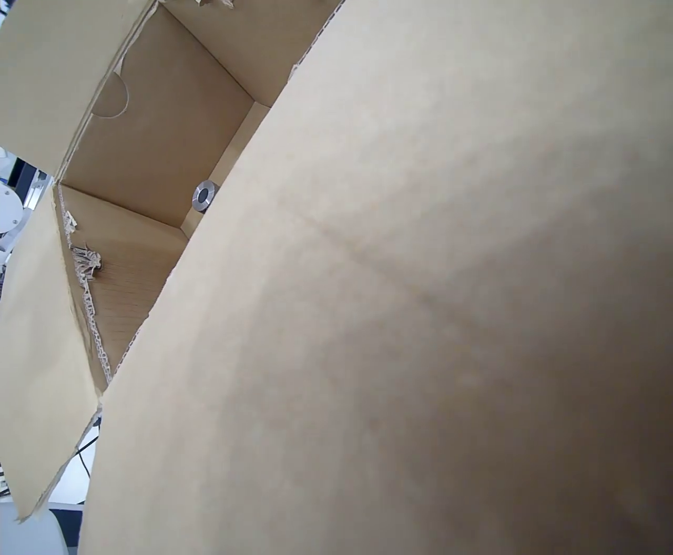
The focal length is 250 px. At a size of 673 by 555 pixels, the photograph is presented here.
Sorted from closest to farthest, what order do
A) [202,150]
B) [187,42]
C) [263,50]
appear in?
[263,50] < [187,42] < [202,150]

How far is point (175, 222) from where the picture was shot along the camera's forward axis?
1.316 ft

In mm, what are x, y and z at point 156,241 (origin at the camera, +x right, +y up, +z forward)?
(-220, 61, 331)

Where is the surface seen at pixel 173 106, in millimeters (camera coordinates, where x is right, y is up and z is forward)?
(-194, 234, 308)

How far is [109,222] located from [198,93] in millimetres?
200

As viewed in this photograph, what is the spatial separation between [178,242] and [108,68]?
0.215 meters

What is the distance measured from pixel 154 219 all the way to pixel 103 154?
10.5cm

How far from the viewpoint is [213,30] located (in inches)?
8.96

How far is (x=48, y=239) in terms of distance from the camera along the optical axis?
22.2 cm

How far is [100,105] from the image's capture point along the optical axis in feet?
0.872

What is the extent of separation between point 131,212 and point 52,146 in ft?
0.361

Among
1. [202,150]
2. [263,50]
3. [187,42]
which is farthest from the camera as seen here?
[202,150]

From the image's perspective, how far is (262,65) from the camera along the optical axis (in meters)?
0.238

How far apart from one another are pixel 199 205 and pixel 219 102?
0.162 m

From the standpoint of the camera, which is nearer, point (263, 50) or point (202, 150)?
point (263, 50)

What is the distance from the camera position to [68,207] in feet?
0.842

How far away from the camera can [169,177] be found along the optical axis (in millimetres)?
358

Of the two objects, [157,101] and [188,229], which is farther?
[188,229]

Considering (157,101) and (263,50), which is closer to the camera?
(263,50)

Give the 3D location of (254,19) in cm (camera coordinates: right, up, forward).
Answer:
(-5.2, 20.2, 17.2)

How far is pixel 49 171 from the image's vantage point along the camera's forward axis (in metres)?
0.282

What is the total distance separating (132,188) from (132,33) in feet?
0.587

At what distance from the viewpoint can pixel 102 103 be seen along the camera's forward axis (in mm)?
265
